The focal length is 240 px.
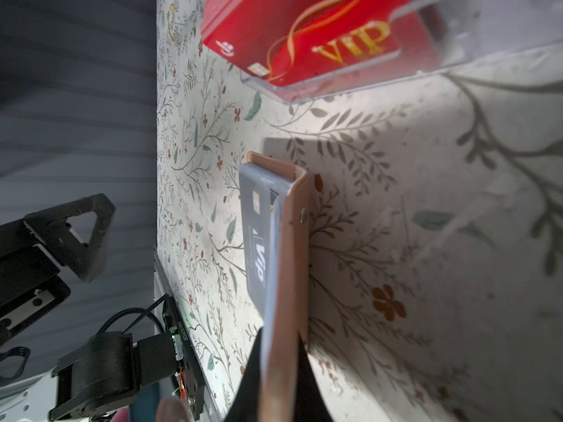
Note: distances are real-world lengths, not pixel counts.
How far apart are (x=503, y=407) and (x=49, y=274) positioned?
10.94 inches

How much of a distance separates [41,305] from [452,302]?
0.265 m

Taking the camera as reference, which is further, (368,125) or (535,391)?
(368,125)

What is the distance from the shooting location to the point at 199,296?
320 mm

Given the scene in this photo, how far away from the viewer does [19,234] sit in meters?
0.179

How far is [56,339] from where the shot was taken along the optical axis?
1.865 ft

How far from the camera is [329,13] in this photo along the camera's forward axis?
2.80 inches

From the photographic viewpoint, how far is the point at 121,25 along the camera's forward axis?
473mm

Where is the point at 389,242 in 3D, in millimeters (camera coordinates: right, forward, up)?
(44, 98, -12)

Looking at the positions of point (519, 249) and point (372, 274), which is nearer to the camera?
point (519, 249)

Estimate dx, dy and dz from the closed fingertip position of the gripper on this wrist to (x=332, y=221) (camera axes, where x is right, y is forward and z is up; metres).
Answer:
(0.028, 0.027, 0.044)

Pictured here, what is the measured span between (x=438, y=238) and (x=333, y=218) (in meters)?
0.048

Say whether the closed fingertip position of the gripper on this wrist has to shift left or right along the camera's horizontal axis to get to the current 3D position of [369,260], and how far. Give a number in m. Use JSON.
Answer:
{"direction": "right", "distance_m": 0.041}

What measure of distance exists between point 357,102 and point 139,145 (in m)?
0.586

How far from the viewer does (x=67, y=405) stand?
0.283m

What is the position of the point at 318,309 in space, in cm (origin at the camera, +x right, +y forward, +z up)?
(2.1, 13.5, -5.2)

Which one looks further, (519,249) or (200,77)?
(200,77)

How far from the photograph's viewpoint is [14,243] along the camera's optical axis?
0.174 m

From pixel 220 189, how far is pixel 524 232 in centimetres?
22.0

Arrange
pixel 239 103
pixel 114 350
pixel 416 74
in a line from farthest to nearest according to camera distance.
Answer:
pixel 114 350 → pixel 239 103 → pixel 416 74

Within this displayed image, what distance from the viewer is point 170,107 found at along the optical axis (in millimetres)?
404

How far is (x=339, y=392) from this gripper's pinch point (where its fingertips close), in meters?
0.060

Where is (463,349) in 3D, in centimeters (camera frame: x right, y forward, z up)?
(6.0, 8.0, -4.3)

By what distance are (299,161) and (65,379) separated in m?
0.404

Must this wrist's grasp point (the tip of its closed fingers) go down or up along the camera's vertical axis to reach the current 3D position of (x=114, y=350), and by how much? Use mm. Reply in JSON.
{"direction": "down", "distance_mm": 133}

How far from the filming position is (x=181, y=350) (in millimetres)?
374

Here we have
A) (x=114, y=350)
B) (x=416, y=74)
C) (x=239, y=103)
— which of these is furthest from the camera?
(x=114, y=350)
